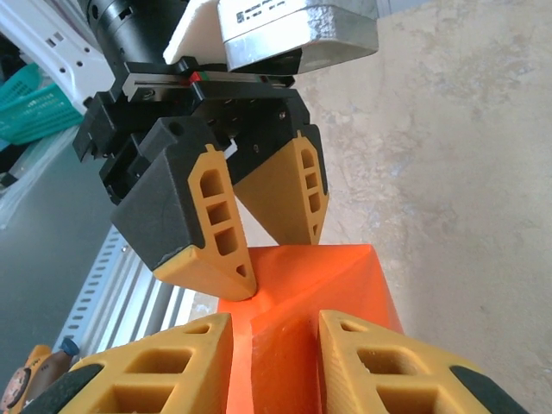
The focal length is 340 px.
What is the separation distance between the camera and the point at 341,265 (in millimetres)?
127

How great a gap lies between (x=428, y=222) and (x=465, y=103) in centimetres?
16.1

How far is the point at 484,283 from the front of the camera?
10.02 inches

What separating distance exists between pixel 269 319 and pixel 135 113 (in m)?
0.099

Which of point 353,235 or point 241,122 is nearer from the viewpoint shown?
point 241,122

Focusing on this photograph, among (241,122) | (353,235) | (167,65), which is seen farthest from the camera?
(353,235)

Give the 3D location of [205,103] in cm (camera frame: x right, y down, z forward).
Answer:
(-2.7, -4.0, 13.5)

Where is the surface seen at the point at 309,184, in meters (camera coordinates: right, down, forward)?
(0.019, -0.011, 0.187)

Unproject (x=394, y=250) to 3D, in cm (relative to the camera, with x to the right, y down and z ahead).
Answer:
(10.6, 4.0, 29.9)

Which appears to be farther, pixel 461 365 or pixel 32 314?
pixel 32 314

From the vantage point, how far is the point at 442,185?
1.047 ft

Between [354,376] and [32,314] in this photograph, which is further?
[32,314]

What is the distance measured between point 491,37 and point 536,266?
0.310m

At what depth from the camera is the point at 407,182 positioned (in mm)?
336

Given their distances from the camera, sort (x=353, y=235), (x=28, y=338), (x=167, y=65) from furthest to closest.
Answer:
(x=28, y=338), (x=353, y=235), (x=167, y=65)

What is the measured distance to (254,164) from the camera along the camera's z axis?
0.190m

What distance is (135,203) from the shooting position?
0.133 metres

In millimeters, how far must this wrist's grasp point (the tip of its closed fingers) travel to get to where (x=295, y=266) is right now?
50

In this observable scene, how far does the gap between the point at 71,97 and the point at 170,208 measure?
1.101ft

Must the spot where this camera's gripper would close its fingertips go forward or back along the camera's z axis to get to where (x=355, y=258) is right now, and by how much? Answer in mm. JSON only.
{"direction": "forward", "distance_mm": 35}

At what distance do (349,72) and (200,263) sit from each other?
17.59 inches

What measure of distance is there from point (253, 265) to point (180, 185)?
5.5 cm

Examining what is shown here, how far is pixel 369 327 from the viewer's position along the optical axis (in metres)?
0.081

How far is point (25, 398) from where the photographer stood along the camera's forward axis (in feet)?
1.065

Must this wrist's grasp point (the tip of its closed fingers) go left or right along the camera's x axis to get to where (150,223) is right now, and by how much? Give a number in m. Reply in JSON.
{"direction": "left", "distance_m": 0.048}

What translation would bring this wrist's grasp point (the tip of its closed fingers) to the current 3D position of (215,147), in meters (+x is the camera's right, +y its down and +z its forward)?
(-0.023, -0.056, 0.038)

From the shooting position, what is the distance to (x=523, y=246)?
0.849 ft
